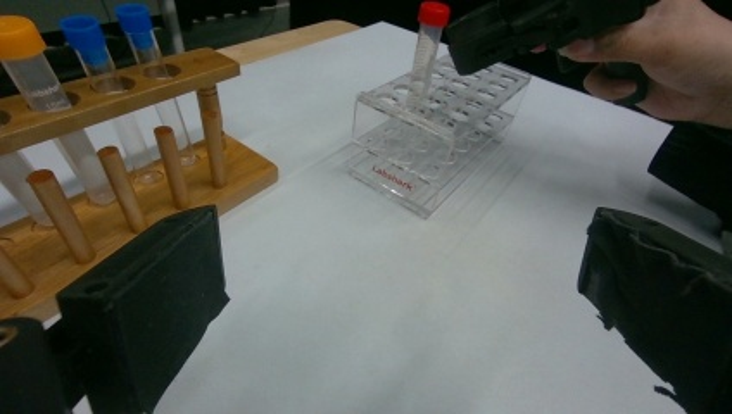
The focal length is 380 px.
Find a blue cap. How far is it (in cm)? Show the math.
Pixel: (80, 26)
Edges: (72, 45), (102, 33)
Span in pixels = sqrt((102 - 72)**2 + (45 - 33)**2) = 32 px
True span ~ 1.5 cm
Distance = focal length * true span / span in pixels = 380 * 1.5 / 32 = 17.8 cm
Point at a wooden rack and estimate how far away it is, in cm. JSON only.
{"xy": [33, 245], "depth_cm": 21.0}
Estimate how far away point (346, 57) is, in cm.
50.0
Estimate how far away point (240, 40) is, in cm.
204.5
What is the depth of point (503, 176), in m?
0.341
